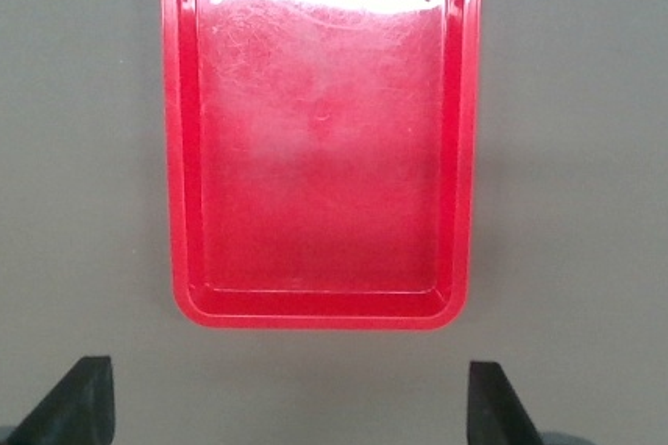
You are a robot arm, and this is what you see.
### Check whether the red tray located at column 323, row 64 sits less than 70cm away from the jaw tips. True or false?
True

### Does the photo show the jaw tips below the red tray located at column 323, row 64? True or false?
True

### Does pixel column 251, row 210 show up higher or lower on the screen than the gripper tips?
Higher

